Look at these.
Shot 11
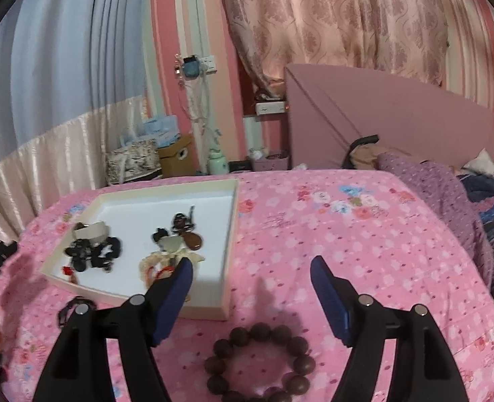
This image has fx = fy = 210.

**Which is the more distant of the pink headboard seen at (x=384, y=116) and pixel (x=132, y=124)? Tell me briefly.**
Pixel (x=132, y=124) is deeper.

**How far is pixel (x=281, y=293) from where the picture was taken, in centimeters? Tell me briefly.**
I'd estimate 20.0 cm.

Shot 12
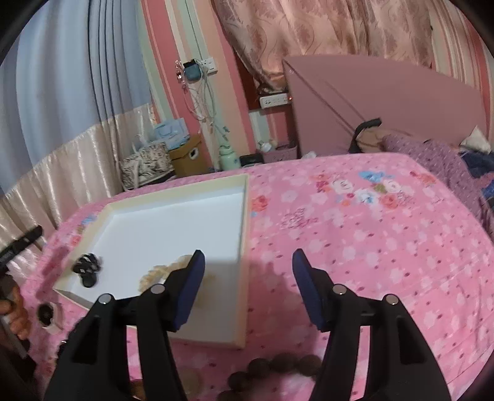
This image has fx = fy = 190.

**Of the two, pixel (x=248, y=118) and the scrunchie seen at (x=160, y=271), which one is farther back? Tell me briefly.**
Pixel (x=248, y=118) is the more distant one.

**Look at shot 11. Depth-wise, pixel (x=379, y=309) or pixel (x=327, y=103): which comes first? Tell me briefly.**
It looks like pixel (x=379, y=309) is nearer.

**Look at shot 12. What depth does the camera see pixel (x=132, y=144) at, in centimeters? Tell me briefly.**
About 81.1 cm from the camera.

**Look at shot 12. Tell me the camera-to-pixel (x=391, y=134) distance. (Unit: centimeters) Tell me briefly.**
The depth is 64.4 cm.

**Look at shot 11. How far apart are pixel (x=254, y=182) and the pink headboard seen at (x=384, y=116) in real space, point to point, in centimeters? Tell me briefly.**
They're about 91.8 cm apart.

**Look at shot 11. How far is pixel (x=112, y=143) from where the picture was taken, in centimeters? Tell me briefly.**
I'd estimate 76.5 cm.

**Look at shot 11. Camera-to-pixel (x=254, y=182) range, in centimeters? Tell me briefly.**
Close to 39.7 cm.

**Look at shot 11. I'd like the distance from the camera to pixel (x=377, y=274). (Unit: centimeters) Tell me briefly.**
I'd estimate 19.2 cm.

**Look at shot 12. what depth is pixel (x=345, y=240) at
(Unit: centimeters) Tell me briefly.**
Depth: 18.2 cm.

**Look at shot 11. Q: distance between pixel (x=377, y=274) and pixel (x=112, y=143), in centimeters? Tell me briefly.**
That's roughly 100.5 cm.

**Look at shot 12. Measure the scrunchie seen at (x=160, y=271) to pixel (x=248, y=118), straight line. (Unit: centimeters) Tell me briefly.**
That's roughly 94.8 cm.

